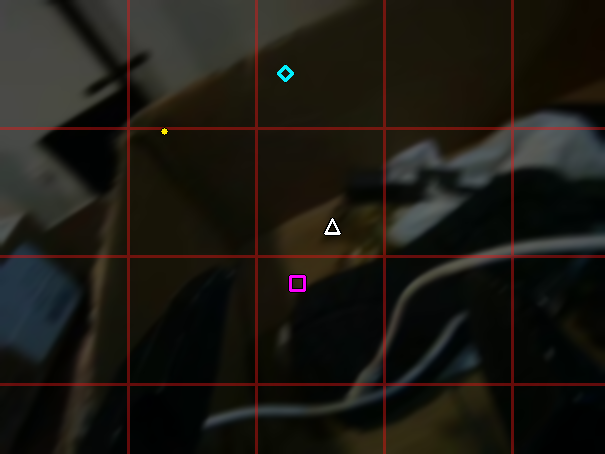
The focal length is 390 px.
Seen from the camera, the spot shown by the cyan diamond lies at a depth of 27.8 centimetres.
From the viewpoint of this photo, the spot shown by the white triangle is 33.5 centimetres away.
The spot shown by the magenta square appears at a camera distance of 30.7 centimetres.
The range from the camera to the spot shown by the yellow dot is 27.6 centimetres.
